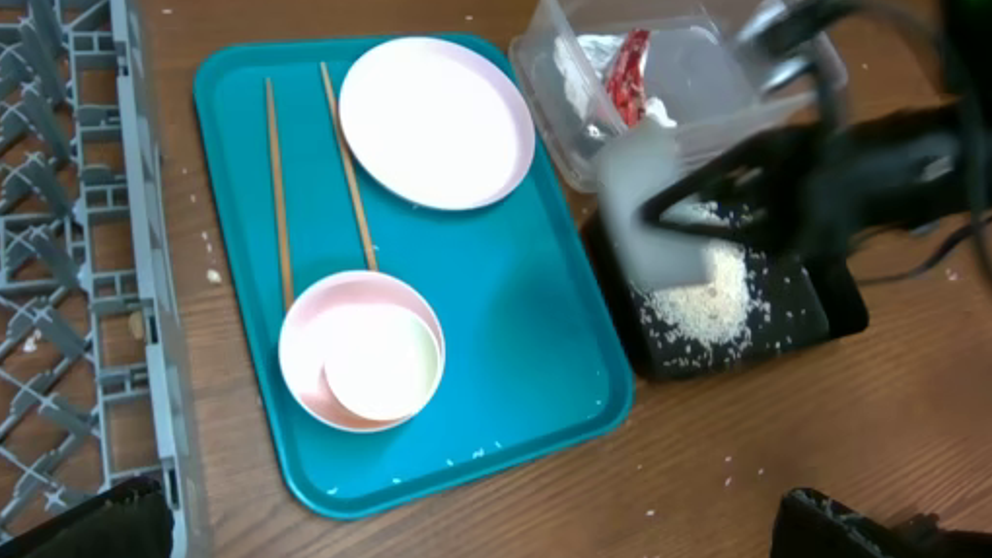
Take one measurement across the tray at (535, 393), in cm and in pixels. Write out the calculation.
True size ≈ 30.5 cm
Edge pixels: (240, 301), (561, 194)
Size in pixels = √((561 - 240)² + (301 - 194)²) = 338 px
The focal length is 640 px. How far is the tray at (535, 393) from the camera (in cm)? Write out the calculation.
Depth = focal length × true size / size in pixels = 640 × 30.5 / 338 = 57.8 cm
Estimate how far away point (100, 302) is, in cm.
44.0
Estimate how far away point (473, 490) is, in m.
0.49
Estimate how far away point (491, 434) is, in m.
0.51
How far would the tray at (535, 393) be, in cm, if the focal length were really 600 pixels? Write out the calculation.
Depth = focal length × true size / size in pixels = 600 × 30.5 / 338 = 54.1 cm
